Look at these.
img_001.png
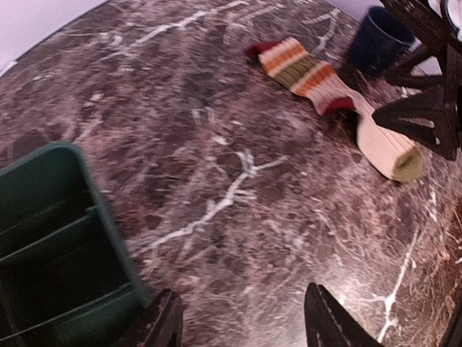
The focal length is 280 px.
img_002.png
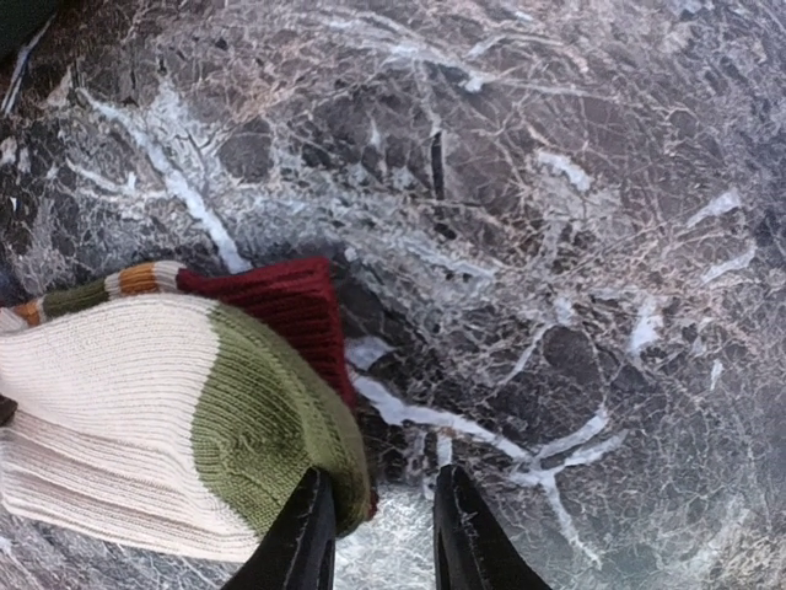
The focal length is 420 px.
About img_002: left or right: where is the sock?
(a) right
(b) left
(b) left
